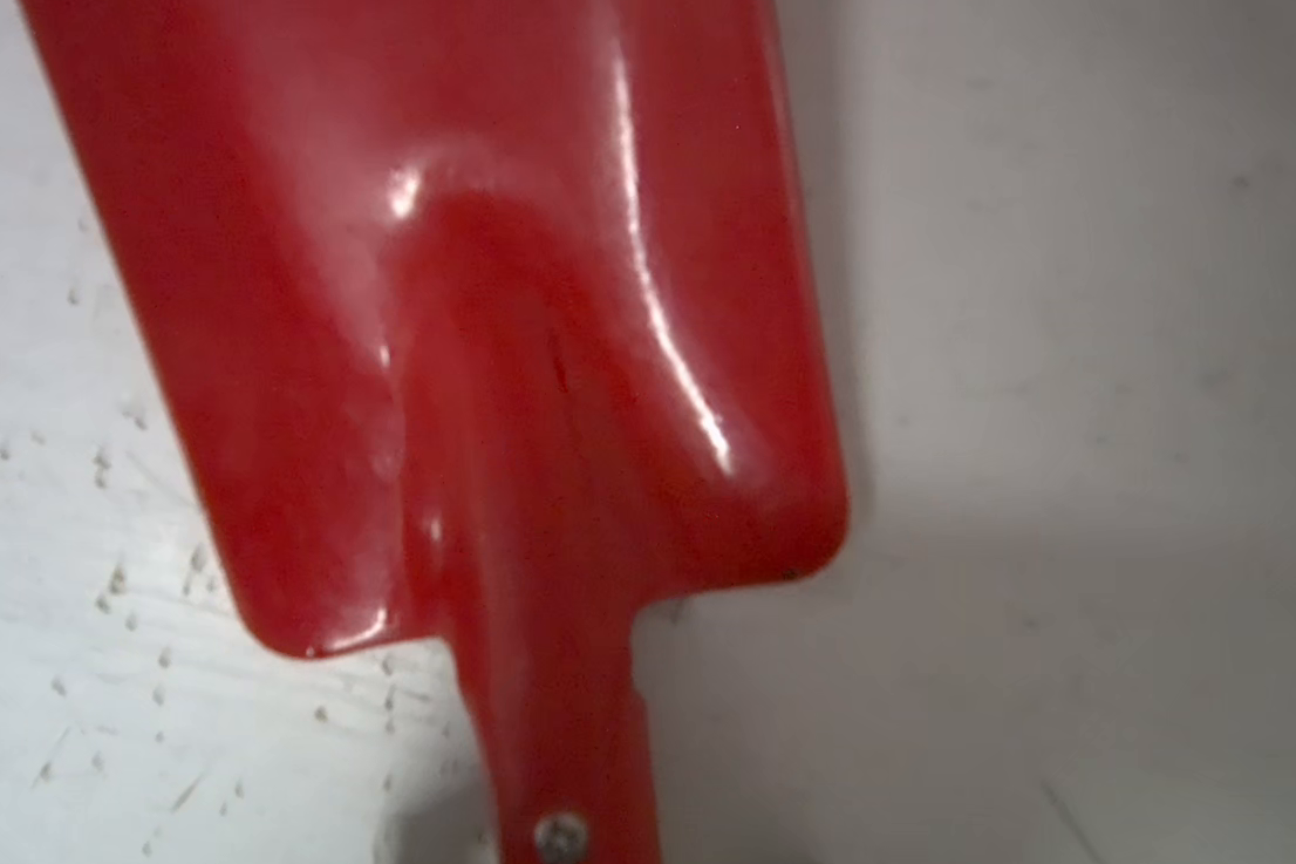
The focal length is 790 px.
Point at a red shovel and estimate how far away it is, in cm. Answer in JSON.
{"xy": [398, 5], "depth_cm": 7.3}
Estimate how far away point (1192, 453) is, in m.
0.08
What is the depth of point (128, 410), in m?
0.09
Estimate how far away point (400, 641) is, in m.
0.09
